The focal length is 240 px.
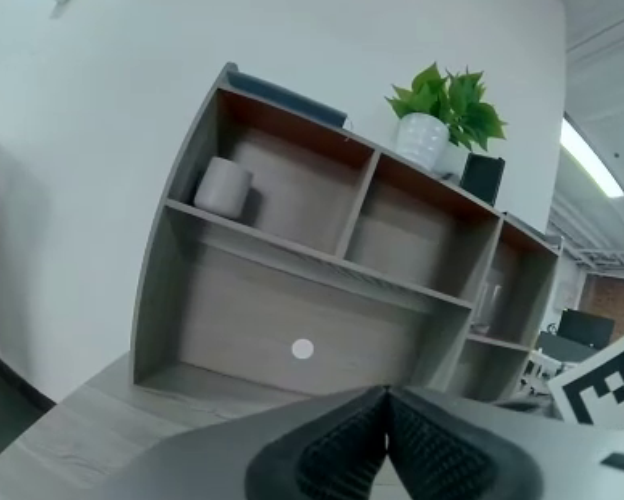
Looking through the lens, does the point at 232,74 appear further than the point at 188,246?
No

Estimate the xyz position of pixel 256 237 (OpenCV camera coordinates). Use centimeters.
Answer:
(-9.0, -2.1, 40.6)

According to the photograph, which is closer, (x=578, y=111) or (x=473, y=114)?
(x=473, y=114)

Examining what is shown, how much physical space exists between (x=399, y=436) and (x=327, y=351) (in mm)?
496

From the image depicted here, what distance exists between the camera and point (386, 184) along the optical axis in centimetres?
54.3

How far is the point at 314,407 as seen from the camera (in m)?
0.086

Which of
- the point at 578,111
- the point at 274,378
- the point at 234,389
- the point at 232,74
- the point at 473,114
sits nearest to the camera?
the point at 232,74

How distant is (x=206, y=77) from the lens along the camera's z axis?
53.9cm

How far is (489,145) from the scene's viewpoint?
548 millimetres

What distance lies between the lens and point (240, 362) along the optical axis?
0.546 metres

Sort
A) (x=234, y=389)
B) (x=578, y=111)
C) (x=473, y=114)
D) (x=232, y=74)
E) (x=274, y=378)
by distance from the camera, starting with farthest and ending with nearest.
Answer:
(x=578, y=111), (x=274, y=378), (x=234, y=389), (x=473, y=114), (x=232, y=74)

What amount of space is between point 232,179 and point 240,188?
2.3cm

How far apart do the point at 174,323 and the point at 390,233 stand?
0.533 metres

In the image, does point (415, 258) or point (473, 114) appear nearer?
point (473, 114)

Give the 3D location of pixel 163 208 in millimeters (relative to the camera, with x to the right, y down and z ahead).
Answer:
(-247, -70, 396)

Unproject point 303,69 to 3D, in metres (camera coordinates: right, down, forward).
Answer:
(-0.044, -0.437, 0.540)

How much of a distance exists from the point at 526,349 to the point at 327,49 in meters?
0.941

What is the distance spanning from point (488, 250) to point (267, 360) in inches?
22.14

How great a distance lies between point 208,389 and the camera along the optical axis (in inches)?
18.44

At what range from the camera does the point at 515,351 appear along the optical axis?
1.539 ft

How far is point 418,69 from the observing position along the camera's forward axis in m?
0.541

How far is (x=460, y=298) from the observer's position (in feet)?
1.535

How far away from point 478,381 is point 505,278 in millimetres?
335
